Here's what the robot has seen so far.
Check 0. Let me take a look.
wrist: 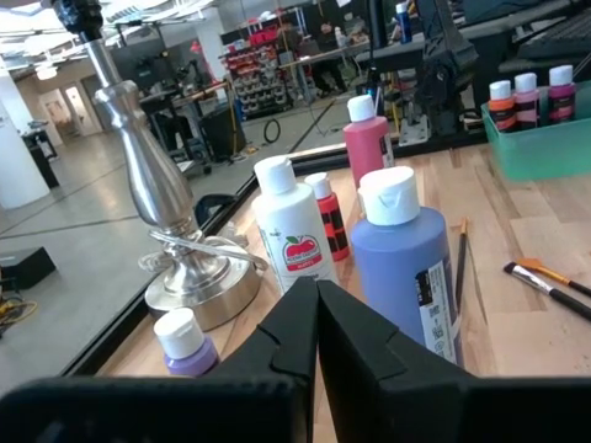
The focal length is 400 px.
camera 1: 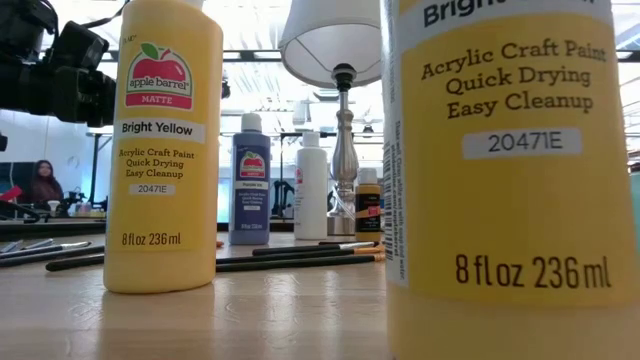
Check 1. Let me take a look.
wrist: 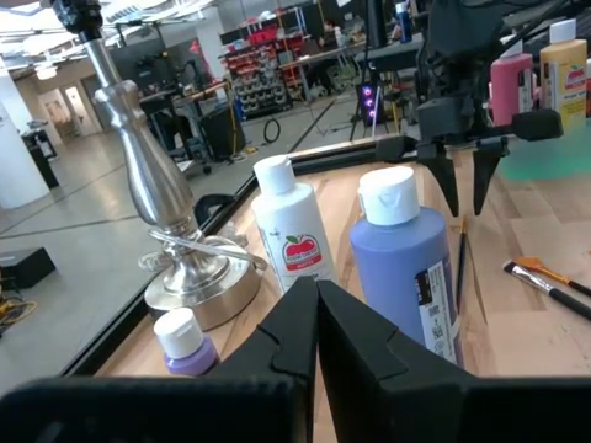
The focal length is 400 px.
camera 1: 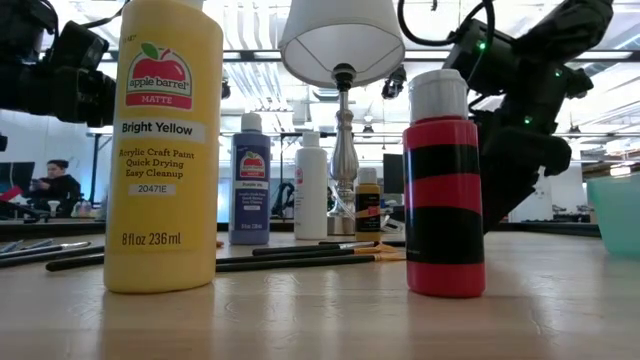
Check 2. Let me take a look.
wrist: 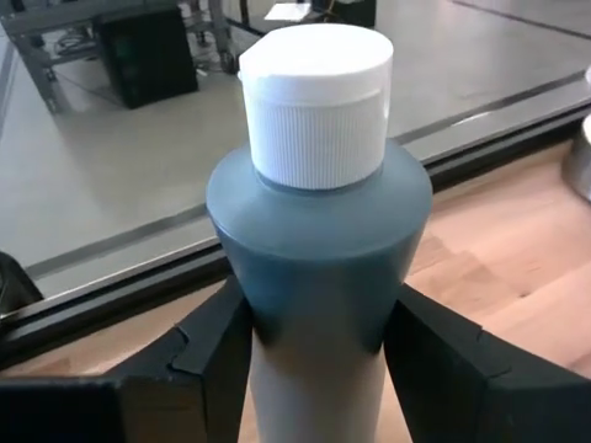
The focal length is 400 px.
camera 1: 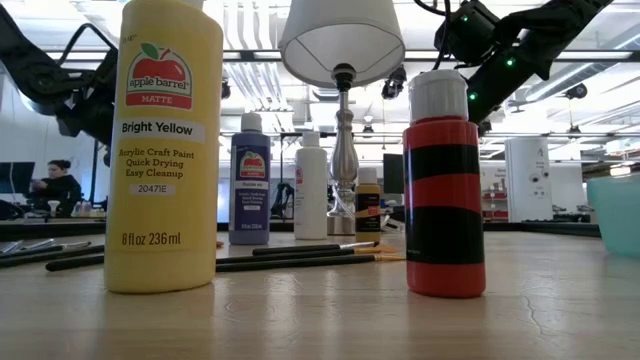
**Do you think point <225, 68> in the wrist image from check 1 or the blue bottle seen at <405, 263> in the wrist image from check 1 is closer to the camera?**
Should be the blue bottle seen at <405, 263> in the wrist image from check 1.

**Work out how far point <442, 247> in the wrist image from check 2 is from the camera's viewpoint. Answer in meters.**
It's 0.26 metres away.

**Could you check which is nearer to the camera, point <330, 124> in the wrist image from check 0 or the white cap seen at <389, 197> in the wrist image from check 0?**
Should be the white cap seen at <389, 197> in the wrist image from check 0.

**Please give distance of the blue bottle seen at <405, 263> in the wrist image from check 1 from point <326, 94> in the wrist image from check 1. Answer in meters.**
Straight line: 4.50 metres.

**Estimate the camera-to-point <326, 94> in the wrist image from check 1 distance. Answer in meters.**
Depth: 4.46 metres.

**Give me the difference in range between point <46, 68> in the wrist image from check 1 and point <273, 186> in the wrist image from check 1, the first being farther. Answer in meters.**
It's 4.09 metres farther away.

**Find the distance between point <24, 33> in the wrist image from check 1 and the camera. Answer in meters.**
Around 4.13 metres.

